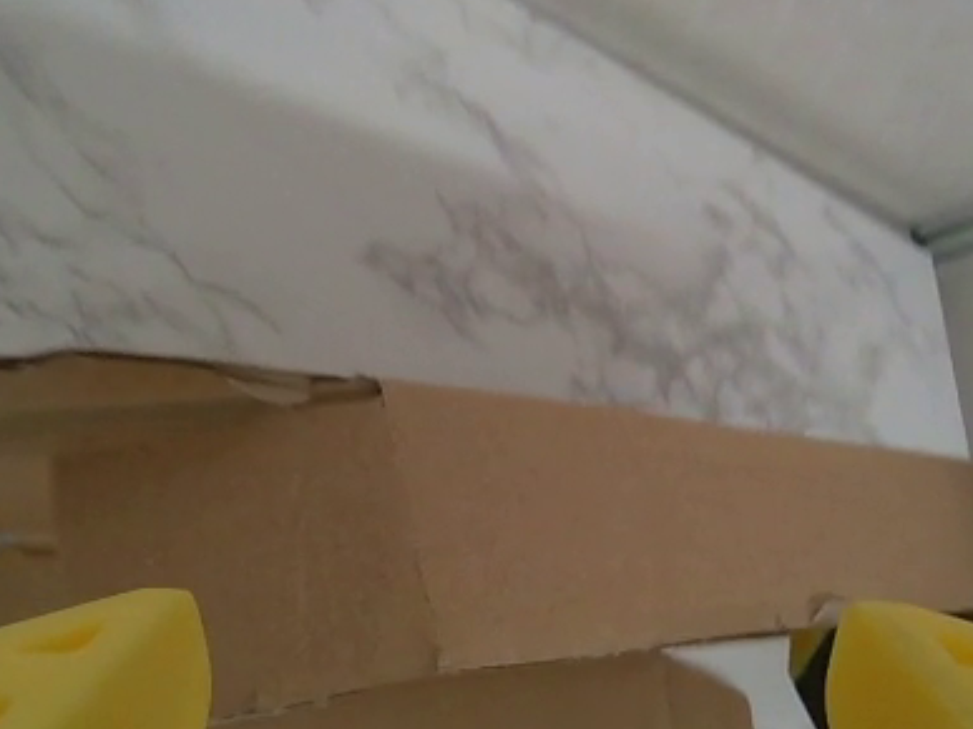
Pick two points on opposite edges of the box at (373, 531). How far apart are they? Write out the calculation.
True size ≈ 4.6 cm
Edges: (360, 689), (387, 384)
Size in the image = √((387 − 360)² + (689 − 384)²) = 306 px
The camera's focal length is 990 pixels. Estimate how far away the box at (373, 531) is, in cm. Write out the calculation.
Depth = focal length × true size / size in the image = 990 × 4.6 / 306 = 14.9 cm
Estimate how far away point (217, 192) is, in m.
0.34
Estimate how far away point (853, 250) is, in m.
0.70
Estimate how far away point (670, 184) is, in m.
0.55
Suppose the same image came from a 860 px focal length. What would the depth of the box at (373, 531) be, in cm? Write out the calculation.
Depth = focal length × true size / size in the image = 860 × 4.6 / 306 = 12.9 cm
